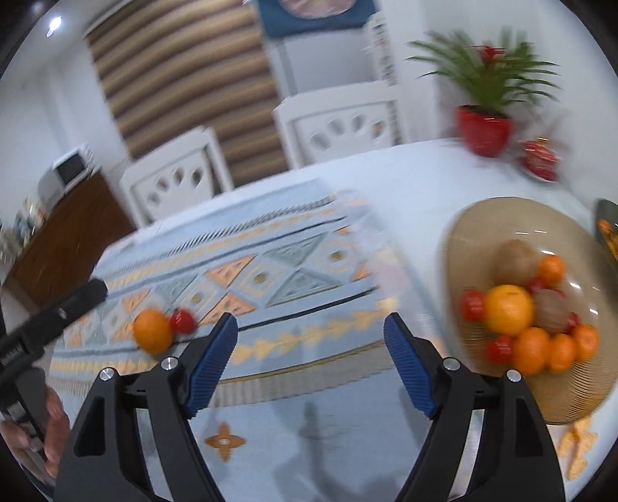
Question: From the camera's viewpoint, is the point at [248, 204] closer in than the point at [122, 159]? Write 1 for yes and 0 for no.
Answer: 1

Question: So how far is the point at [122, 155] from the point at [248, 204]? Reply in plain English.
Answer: About 181.0 cm apart.

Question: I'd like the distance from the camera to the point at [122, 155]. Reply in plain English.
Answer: 138.2 cm from the camera.

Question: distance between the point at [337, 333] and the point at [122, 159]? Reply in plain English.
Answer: About 214.4 cm.

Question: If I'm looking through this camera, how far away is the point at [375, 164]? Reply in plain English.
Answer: Its depth is about 49.5 cm.

